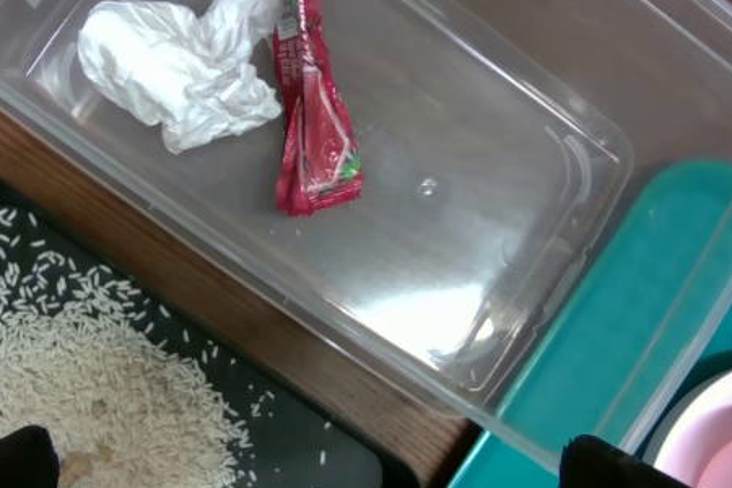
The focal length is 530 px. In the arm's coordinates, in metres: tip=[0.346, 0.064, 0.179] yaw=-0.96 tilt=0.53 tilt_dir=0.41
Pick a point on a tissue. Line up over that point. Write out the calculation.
Tissue: at (166, 65)
Spot straight below the gripper: (267, 357)
Gap right in the picture ≈ -0.047 m
Gap up in the picture ≈ 0.127 m
Picture right, in the arm's axes = (cos(yaw), sin(yaw)) = (cos(-0.96), sin(-0.96)) = (0.574, -0.819)
Picture up, in the arm's axes = (-sin(yaw), cos(yaw)) = (0.819, 0.574)
Move = gap right * picture right + gap up * picture up = -0.047 * (0.574, -0.819) + 0.127 * (0.819, 0.574) = (0.077, 0.111) m
Goal = tip + move = (0.346, 0.064) + (0.077, 0.111) = (0.423, 0.175) m
Length of the move = sqrt(0.077^2 + 0.111^2) = 0.135 m
Lined up before moving (within 0.02 m)? 0.135 >= 0.02, so no
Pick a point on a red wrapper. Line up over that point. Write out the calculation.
Red wrapper: at (321, 173)
Spot straight below the gripper: (267, 357)
Gap right in the picture ≈ 0.023 m
Gap up in the picture ≈ 0.092 m
Picture right, in the arm's axes = (cos(yaw), sin(yaw)) = (cos(-0.96), sin(-0.96)) = (0.574, -0.819)
Picture up, in the arm's axes = (-sin(yaw), cos(yaw)) = (0.819, 0.574)
Move = gap right * picture right + gap up * picture up = 0.023 * (0.574, -0.819) + 0.092 * (0.819, 0.574) = (0.089, 0.034) m
Goal = tip + move = (0.346, 0.064) + (0.089, 0.034) = (0.435, 0.098) m
Length of the move = sqrt(0.089^2 + 0.034^2) = 0.095 m
Lined up before moving (within 0.02 m)? 0.095 >= 0.02, so no
